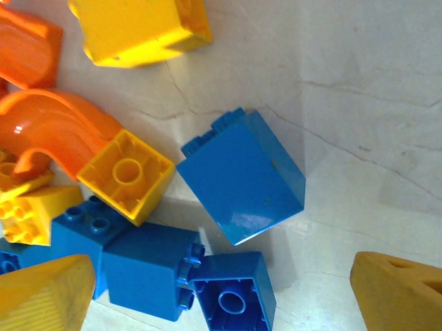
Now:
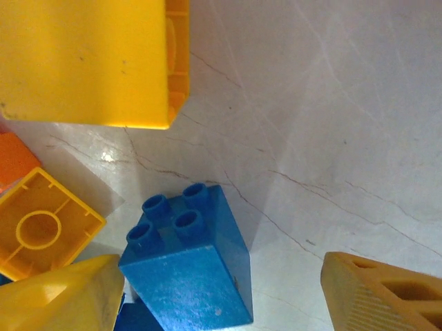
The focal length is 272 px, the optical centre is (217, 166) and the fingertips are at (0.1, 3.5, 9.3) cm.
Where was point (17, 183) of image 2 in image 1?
[112, 140]
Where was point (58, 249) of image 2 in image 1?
[141, 187]
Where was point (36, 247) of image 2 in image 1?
[126, 183]
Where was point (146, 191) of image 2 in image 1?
[200, 133]
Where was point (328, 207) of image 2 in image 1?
[367, 102]
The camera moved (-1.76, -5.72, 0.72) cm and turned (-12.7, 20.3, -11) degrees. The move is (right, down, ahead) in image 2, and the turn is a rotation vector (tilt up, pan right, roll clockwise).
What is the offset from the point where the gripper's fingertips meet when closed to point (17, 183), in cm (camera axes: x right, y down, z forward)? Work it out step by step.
Same point in image 1: (112, 140)
Lens distortion: small
With the camera's turn undone = (112, 140) rotated by (12.7, -20.3, 11) degrees = (-18, 24)
Parallax in y = 24 − 183 = -159 px
Pixels from centre = 24 − 166 = -142 px
Depth = (focal length × move down − pixels from centre × move ahead) ÷ parallax = (272 × (-5.72) − (-142) × 0.72) ÷ (-159) = (-1555.84 − (-102.24)) ÷ (-159) = -1453.6 ÷ (-159) = 9.1 cm
Right of the camera = (x − centre x) × depth ÷ focal length = (17 − 217) × 9.1 ÷ 272 = -6.7 cm
Down from the camera = (y − centre y) × depth ÷ focal length = (183 − 166) × 9.1 ÷ 272 = 0.6 cm
Offset = (right, down, depth) − fingertips = (-6.7, 0.6, 9.1) − (0.1, 3.5, 9.3) = (-6.8, -2.9, -0.2) cm
Is that point where the fingertips would close? no
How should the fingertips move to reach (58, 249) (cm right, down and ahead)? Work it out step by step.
Same point in image 1: (141, 187)
Lens distortion: small
With the camera's turn undone = (141, 187) rotated by (12.7, -20.3, 11) degrees = (21, 95)
Parallax in y = 95 − 249 = -154 px
Pixels from centre = 95 − 166 = -71 px
Depth = (focal length × move down − pixels from centre × move ahead) ÷ parallax = (272 × (-5.72) − (-71) × 0.72) ÷ (-154) = (-1555.84 − (-51.12)) ÷ (-154) = -1504.72 ÷ (-154) = 9.8 cm
Right of the camera = (x − centre x) × depth ÷ focal length = (58 − 217) × 9.8 ÷ 272 = -5.7 cm
Down from the camera = (y − centre y) × depth ÷ focal length = (249 − 166) × 9.8 ÷ 272 = 3.0 cm
Offset = (right, down, depth) − fingertips = (-5.7, 3.0, 9.8) − (0.1, 3.5, 9.3) = (-5.8, -0.5, 0.5) cm
Is that point where the fingertips would close? no
